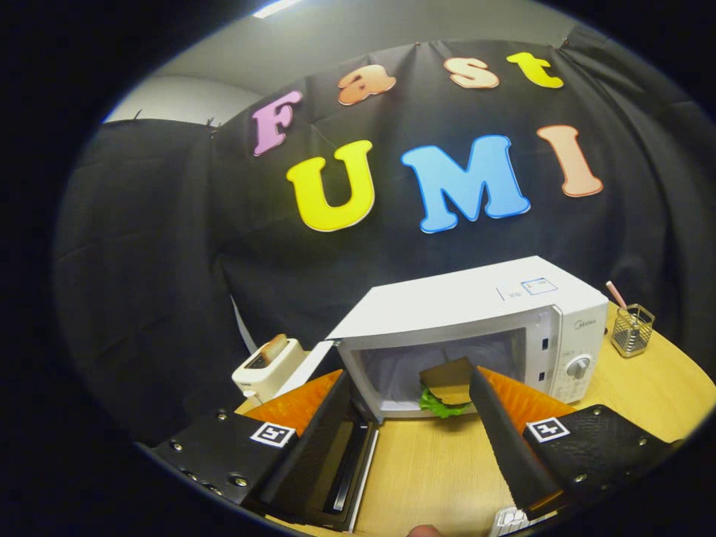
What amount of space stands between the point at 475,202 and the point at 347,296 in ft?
1.749

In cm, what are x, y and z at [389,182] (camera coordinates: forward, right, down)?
(71.2, 8.8, -30.7)

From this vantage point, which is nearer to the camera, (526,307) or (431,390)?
(526,307)

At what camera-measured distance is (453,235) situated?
2.200 feet

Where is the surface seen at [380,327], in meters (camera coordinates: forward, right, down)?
(0.314, 0.027, 0.090)

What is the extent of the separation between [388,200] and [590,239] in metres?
0.657

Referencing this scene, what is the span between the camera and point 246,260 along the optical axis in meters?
0.944

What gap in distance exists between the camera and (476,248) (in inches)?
25.67

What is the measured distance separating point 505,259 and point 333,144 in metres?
0.727

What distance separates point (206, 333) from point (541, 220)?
124.0 cm

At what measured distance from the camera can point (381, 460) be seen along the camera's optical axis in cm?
28.0

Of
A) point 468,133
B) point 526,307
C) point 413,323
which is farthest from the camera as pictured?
point 468,133

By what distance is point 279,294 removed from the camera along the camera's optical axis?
0.910 meters

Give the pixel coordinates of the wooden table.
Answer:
(433, 469)

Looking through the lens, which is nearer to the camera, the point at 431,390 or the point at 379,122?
the point at 431,390

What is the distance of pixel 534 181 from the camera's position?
544mm

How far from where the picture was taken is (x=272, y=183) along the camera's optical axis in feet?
2.835

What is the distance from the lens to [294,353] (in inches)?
22.16

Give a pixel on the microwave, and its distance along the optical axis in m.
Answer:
(478, 328), 0.256 m

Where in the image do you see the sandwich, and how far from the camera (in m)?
(447, 387), 0.310 m
